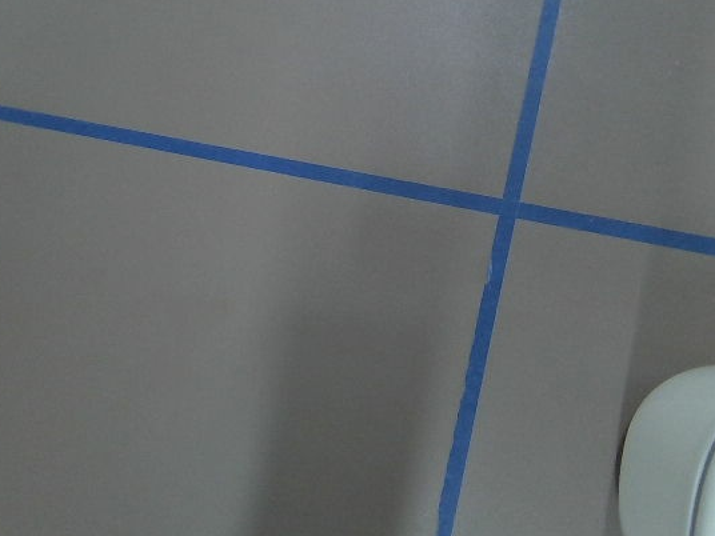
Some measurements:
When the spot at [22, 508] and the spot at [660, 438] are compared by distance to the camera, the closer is the spot at [660, 438].
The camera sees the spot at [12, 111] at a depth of 42.1 centimetres.
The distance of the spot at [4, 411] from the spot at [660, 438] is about 38.3 centimetres.
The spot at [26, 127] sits 41.9 centimetres from the camera.
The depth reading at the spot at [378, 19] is 38.6 centimetres.
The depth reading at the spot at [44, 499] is 39.2 centimetres.
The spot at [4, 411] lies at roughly 40.2 centimetres from the camera.
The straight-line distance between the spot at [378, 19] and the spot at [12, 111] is 25.7 centimetres.
